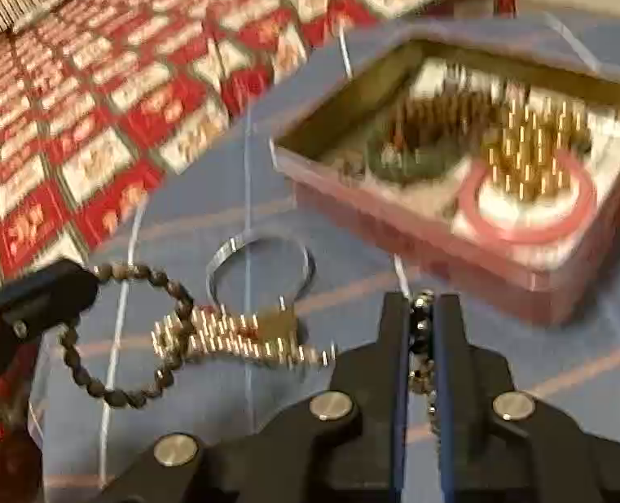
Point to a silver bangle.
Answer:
(260, 260)

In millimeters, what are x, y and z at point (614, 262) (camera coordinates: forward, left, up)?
(217, -151, -9)

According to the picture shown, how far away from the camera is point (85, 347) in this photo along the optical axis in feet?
0.991

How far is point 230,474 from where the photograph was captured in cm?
7.1

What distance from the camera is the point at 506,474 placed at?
6.5cm

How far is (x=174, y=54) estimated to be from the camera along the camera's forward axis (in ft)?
1.908

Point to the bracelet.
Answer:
[134,345]

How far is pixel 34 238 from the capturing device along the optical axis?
433 millimetres

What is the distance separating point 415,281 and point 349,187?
6.0 cm

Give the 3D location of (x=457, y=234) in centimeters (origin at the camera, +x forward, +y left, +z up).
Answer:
(21.1, -6.4, 0.7)

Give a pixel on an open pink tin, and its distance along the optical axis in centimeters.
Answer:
[510, 264], 19.5 centimeters

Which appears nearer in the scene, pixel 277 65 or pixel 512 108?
pixel 512 108

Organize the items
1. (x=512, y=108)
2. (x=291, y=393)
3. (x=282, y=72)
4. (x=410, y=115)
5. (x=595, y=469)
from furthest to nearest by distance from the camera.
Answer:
(x=282, y=72) → (x=410, y=115) → (x=512, y=108) → (x=291, y=393) → (x=595, y=469)

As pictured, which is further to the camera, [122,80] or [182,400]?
[122,80]

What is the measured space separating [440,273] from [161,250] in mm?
195

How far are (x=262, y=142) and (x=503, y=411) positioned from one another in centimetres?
33.4

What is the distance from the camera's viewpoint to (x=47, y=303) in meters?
0.171

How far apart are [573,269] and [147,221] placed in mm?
293

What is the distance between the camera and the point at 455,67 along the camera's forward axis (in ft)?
1.114

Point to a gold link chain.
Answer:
(423,361)

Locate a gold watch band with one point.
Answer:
(248, 337)

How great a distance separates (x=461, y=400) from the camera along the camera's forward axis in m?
0.080
